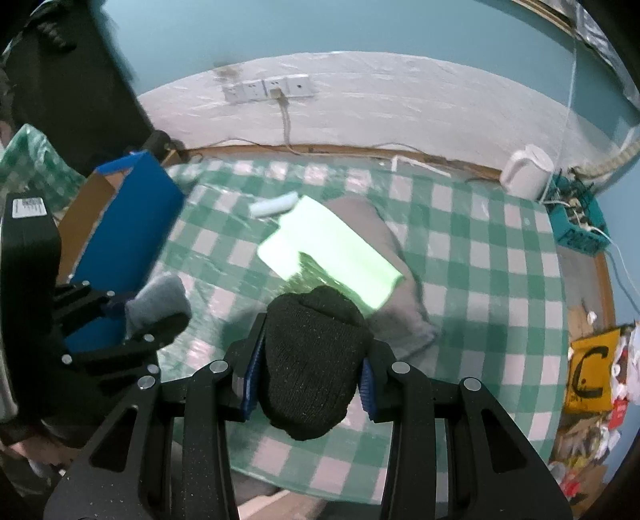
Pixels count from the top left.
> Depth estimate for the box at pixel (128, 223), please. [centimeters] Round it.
27 centimetres
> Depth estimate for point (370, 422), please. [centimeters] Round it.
20 centimetres
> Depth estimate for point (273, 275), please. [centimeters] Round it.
30 centimetres
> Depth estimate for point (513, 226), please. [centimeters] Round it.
26 centimetres
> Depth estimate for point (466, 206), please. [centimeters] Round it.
29 centimetres
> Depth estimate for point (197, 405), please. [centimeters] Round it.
6 centimetres
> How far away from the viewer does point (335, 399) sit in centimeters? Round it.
8 centimetres
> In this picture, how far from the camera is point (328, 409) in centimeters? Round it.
7 centimetres
